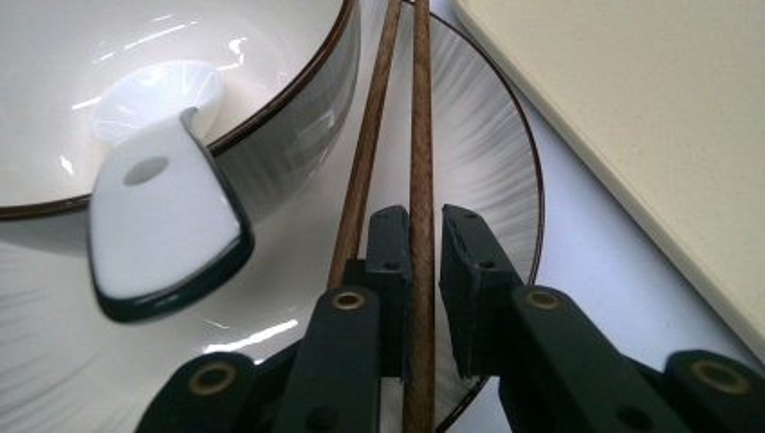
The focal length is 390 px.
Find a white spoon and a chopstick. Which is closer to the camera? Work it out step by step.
White spoon: pixel (170, 239), depth ≈ 4.4 cm
Chopstick: pixel (421, 386), depth ≈ 7.7 cm
Compare the depths: 4.4 < 7.7
Closer: white spoon
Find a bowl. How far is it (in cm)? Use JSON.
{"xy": [175, 29], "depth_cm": 13.1}
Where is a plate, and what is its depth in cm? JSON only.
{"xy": [85, 365], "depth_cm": 11.5}
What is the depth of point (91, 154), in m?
0.119
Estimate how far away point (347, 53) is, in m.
0.088
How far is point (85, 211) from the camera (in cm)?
6.5
